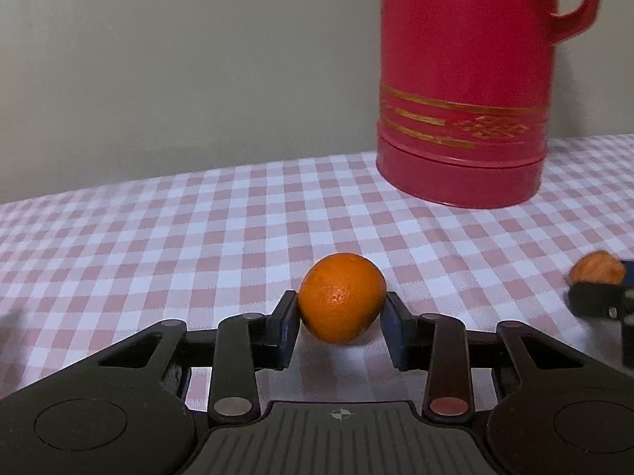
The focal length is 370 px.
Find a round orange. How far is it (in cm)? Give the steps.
Position in the image: (342, 292)
Opposite edges: (313, 334), (367, 259)
Apparent span = sqrt((367 - 313)^2 + (334 - 259)^2) = 92 px
Actual span: about 3.5 cm
Distance = focal length * actual span / apparent span = 370 * 3.5 / 92 = 14.1 cm
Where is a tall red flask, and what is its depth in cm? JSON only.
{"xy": [474, 28], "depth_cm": 20.2}
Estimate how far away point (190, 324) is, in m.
0.175
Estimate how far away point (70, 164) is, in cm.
33.5
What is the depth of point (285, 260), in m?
0.219
